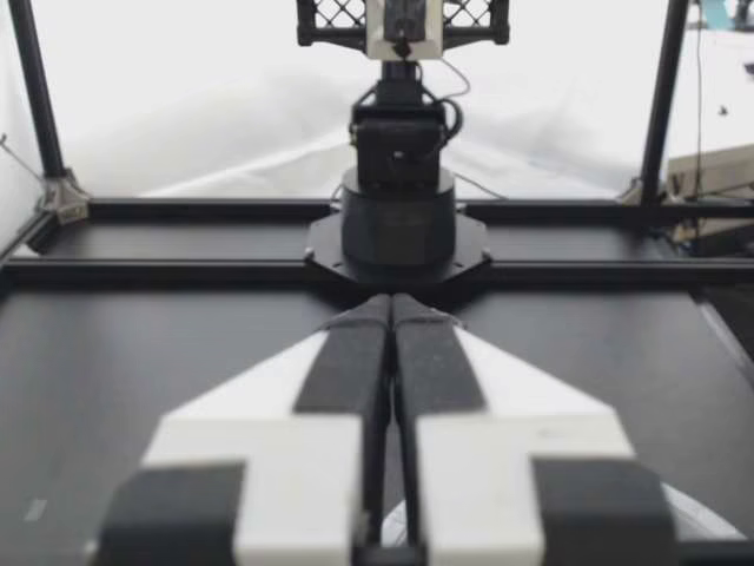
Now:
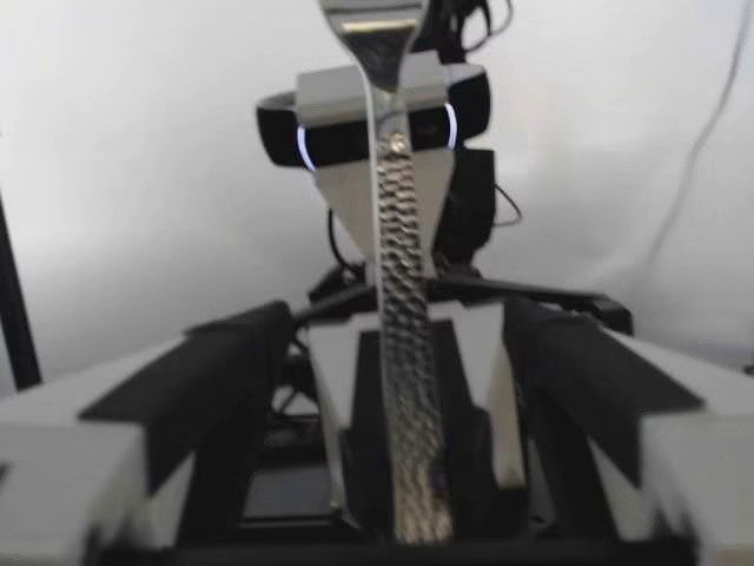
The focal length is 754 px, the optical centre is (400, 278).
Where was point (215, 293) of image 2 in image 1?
[204, 100]
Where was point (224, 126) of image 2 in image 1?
out of view
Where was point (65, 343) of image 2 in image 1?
[76, 136]
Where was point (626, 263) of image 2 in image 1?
[549, 97]
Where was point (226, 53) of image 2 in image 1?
out of view
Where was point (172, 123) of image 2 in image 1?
out of view
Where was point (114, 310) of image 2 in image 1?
[118, 110]
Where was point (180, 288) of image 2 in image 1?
[175, 94]
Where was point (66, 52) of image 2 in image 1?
out of view
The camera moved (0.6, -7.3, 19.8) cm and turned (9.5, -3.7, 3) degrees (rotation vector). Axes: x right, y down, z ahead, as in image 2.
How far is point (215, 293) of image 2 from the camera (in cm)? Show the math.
Match in image 1: (204, 100)
Lens distortion: small
With the camera's turn undone = (204, 100) rotated by (-9.5, 3.7, -3) degrees = (254, 239)
Shift in y = 239 − 293 = -54 px
Pixels from centre = 239 − 278 = -39 px
Depth = (focal length × move down − pixels from centre × move ahead) / shift = (754 × (-7.3) − (-39) × 19.8) / (-54) = (-5504.2 − (-772.2)) / (-54) = -4732 / (-54) = 87.6 cm
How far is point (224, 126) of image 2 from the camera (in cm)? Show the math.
Match in image 1: out of view, so can't triangulate
Depth by eye ≈ 82.2 cm
